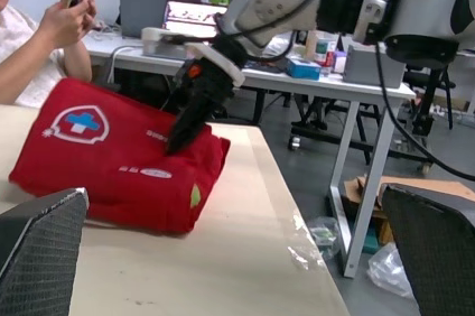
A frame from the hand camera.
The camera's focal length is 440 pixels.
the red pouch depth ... 0.422 m.
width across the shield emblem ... 0.053 m.
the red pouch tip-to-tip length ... 0.182 m.
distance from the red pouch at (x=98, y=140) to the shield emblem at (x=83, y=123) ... 0.025 m.
